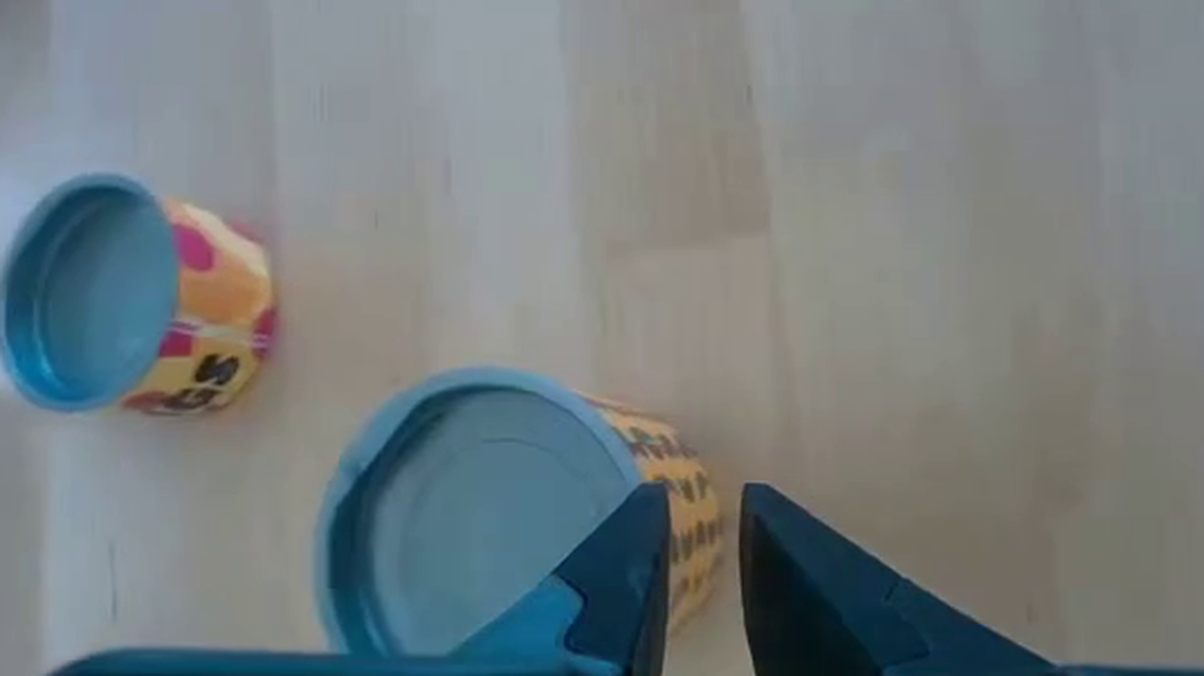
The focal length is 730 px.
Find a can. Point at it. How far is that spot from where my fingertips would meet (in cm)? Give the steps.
Where the fingertips would meet: pixel (700, 516), depth ≈ 11.0 cm
Can: pixel (135, 284), depth ≈ 18.8 cm
Forward = object depth − fingertip depth = 18.8 − 11.0 = 7.8 cm
Right of the fingertips ≈ -14.0 cm
Down from the fingertips ≈ -4.6 cm
Distance = √(forward² + right² + down²) = √(7.8² + (-14.0)² + (-4.6)²) = 16.7 cm
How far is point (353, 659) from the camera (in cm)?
3.6
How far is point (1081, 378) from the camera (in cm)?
14.6
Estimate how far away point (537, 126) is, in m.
0.190
